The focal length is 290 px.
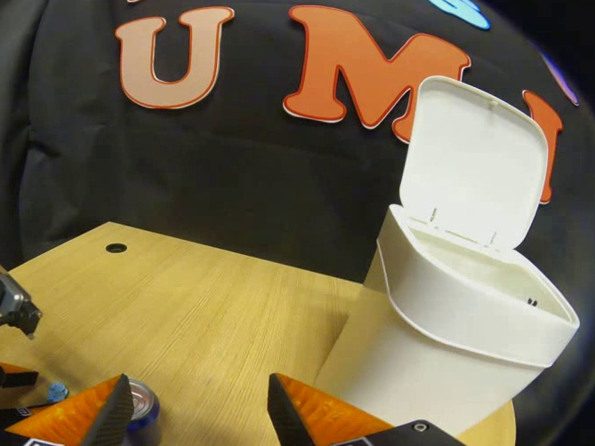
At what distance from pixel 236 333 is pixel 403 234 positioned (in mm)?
334

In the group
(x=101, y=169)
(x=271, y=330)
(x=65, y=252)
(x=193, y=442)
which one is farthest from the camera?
(x=101, y=169)

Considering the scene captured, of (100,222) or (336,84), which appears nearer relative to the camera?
(336,84)

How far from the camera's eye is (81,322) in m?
0.32

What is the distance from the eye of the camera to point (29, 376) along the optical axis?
17.7 centimetres

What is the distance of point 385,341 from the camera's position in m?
0.19

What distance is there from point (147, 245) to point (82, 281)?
0.23 meters

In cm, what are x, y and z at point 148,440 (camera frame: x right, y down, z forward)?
(-11.9, 23.3, 16.4)

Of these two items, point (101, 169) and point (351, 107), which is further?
point (101, 169)

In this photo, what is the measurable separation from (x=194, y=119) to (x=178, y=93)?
0.08m

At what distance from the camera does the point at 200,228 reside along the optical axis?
696 mm

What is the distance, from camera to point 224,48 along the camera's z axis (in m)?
0.46

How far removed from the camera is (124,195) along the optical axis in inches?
26.77

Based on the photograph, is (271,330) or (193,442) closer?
(193,442)

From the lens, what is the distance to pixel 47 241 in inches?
22.09

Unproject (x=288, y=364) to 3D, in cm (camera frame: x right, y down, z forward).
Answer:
(0.1, 23.1, 37.2)

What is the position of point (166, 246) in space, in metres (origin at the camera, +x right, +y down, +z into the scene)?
(-0.328, 0.065, 0.661)

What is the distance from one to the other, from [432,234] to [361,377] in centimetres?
20.1

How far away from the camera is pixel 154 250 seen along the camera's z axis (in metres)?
0.62

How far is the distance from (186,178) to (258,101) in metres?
0.27

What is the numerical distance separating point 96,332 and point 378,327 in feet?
1.29

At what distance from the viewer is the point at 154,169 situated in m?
0.63

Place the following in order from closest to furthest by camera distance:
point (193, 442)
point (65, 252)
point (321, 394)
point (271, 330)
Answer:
1. point (321, 394)
2. point (193, 442)
3. point (271, 330)
4. point (65, 252)
